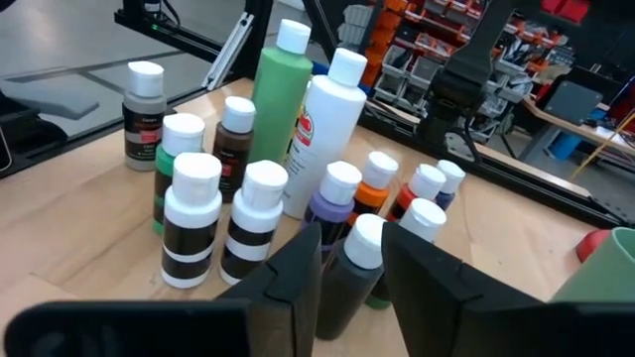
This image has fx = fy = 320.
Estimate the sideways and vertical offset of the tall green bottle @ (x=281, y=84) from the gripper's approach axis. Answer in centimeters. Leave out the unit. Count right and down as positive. (-4.6, -3.4)
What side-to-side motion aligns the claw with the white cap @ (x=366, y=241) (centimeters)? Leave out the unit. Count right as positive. 1.7
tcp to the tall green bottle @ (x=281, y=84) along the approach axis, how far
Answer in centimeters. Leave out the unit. 20.9
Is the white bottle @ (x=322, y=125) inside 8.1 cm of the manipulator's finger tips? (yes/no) no
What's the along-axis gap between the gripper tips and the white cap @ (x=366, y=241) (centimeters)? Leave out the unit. 6.9
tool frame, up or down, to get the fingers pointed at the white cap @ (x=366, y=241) down
